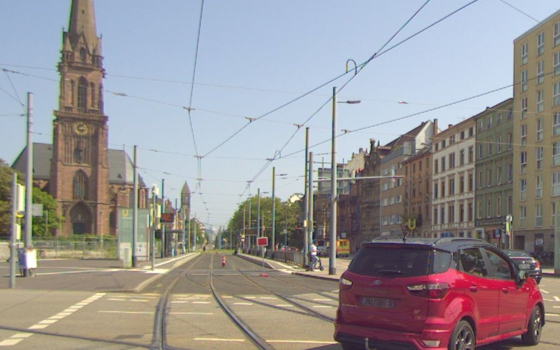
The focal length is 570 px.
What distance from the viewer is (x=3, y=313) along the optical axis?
12833 mm

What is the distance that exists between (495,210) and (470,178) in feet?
23.5

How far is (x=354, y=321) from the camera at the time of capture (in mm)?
6293

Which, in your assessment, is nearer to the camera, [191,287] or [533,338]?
[533,338]

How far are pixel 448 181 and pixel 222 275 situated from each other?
53473 millimetres

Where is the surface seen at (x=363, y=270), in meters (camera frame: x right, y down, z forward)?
(0.95, 1.04, 6.43)

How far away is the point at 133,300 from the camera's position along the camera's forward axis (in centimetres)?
1553

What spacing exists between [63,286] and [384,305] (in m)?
15.7

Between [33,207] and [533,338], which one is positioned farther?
[33,207]

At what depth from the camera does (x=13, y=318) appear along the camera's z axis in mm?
11988

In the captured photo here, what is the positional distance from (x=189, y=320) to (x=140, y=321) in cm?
90

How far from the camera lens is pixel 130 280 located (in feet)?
69.7

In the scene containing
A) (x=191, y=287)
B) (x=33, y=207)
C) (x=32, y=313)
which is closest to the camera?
(x=32, y=313)

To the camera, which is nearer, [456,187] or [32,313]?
[32,313]

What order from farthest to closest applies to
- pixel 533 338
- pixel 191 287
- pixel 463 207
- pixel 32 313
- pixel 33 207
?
pixel 463 207 → pixel 33 207 → pixel 191 287 → pixel 32 313 → pixel 533 338

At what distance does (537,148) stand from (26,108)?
43549 mm

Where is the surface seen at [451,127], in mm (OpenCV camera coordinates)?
(22607, -6200, 73866)

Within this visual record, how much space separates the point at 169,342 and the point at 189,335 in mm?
639

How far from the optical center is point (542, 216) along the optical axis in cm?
5064

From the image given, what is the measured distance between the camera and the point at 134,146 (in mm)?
37828

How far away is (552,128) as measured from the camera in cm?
5061

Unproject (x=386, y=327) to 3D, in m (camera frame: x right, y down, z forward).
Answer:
(1.17, 1.60, 6.05)

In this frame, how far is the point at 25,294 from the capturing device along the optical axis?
659 inches
